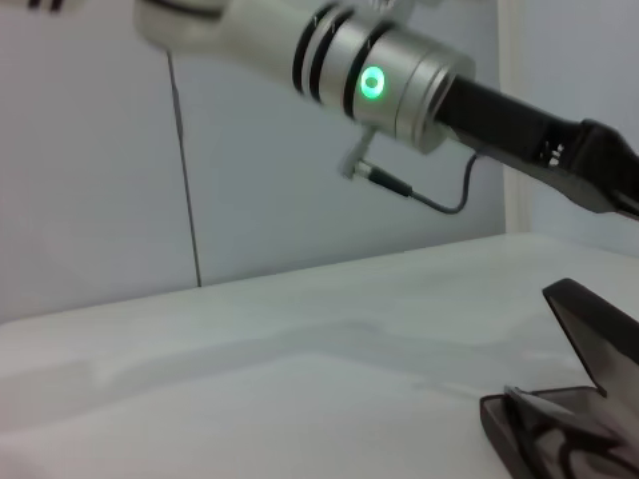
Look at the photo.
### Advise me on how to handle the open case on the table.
Grip it gently by the outside of its base and keep it level so that nothing inside falls out.

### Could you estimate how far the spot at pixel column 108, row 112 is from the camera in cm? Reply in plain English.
It's about 76.5 centimeters away.

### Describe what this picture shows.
A silver and black robot arm with a lit ring reaches over a white table, with an open dark case at the lower right and pale panels behind.

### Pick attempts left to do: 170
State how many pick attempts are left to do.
There are 170 pick attempts left to do.

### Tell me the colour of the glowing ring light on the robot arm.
The glowing ring light is green.

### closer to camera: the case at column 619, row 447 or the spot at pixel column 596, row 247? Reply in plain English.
The case at column 619, row 447 is the nearer one.

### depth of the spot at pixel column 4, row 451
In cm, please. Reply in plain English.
Roughly 49.2 centimeters.

